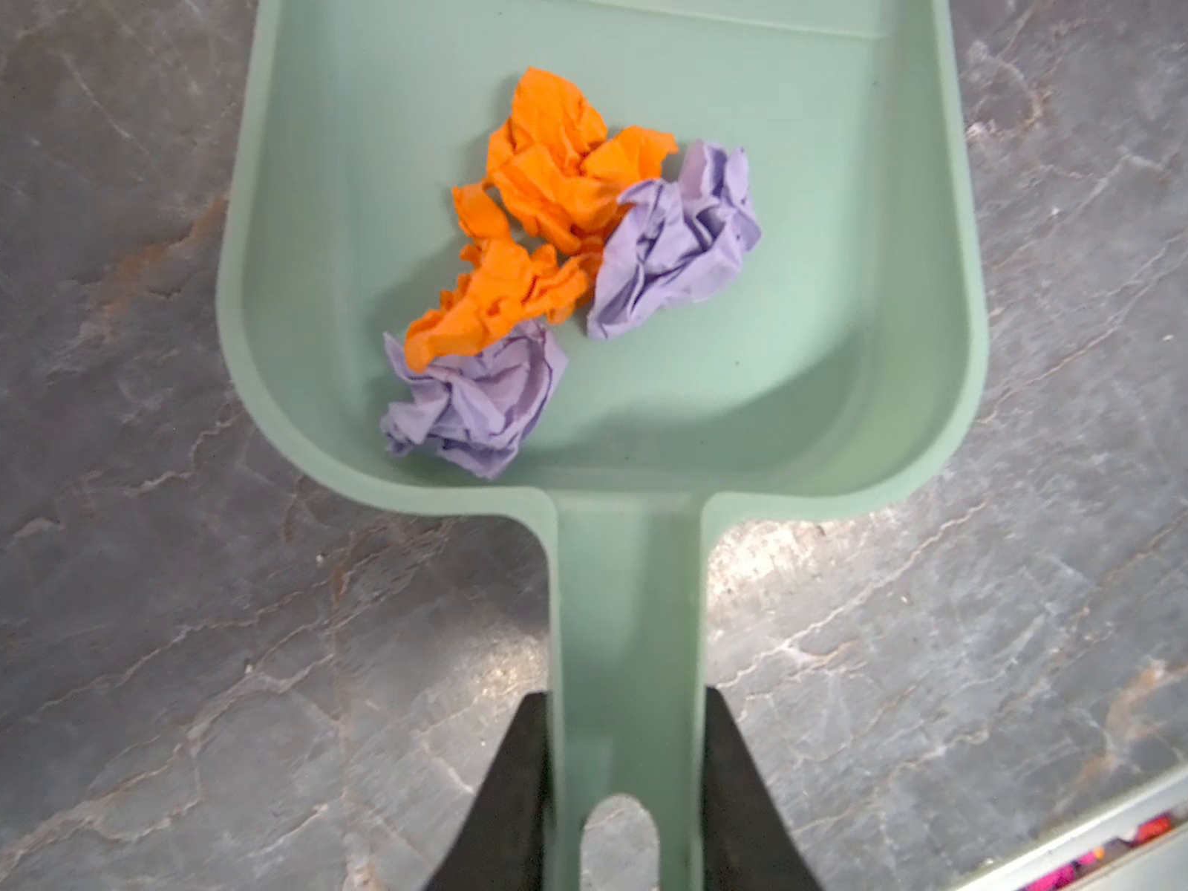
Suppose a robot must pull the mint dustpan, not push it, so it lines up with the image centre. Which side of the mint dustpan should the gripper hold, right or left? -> left
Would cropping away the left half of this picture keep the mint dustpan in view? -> yes
